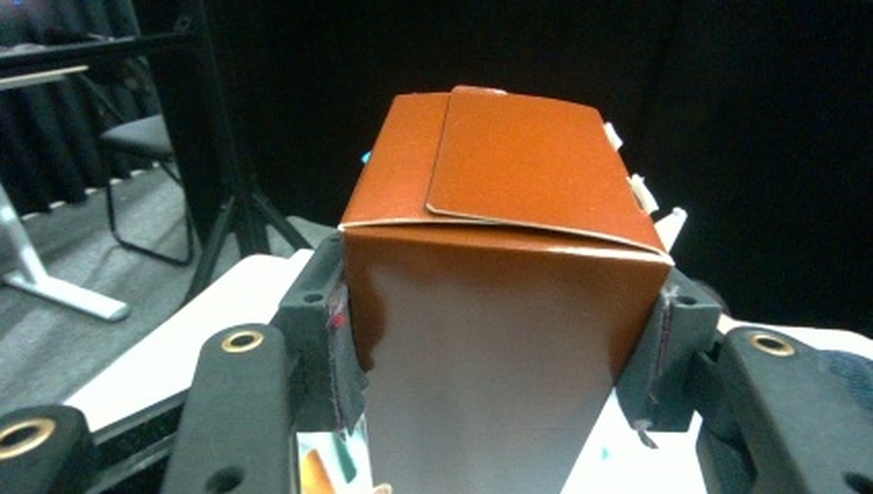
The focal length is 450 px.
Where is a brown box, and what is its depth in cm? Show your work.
Pixel: (507, 260)
Endpoints: (350, 293), (658, 287)
Span in the image = sqrt((658 - 350)**2 + (293 - 287)**2) = 308 px
Actual span ~ 5.4 cm
Distance from the camera = focal length * actual span / span in the image = 450 * 5.4 / 308 = 7.9 cm
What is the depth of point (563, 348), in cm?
8.5
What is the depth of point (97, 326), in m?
1.353
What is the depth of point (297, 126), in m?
1.354
